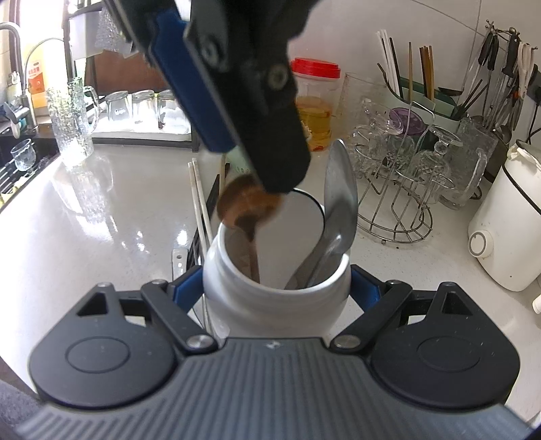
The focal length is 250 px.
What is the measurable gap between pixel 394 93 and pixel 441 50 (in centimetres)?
19.9

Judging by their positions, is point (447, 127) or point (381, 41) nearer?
point (381, 41)

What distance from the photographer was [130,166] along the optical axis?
0.370m

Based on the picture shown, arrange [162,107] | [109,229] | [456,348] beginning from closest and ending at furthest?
1. [456,348]
2. [109,229]
3. [162,107]

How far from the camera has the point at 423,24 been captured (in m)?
0.337

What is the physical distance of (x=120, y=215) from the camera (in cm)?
28.5

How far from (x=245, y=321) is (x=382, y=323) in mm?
53

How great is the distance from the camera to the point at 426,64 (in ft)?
1.085

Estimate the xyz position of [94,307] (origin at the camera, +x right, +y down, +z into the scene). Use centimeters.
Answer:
(-6.3, 3.5, 6.6)

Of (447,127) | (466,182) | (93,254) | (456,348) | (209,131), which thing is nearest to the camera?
(456,348)

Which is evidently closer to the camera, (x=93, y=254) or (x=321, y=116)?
(x=93, y=254)

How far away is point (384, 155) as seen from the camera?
33.1 cm

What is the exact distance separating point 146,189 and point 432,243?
16.61 inches

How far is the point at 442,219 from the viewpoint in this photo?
353 millimetres

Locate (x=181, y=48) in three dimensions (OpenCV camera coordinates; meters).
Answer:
(-0.031, -0.053, 0.067)

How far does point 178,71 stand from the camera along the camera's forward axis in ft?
0.240

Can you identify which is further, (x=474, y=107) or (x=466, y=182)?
(x=474, y=107)

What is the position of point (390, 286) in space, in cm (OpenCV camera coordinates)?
(4.4, 2.9, 8.4)

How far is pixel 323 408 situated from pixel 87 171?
475mm

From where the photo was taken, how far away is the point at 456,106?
1.270 feet

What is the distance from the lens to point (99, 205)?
0.960 feet

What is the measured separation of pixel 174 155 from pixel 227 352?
16.02 inches

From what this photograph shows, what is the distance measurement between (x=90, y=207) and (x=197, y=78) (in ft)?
1.044
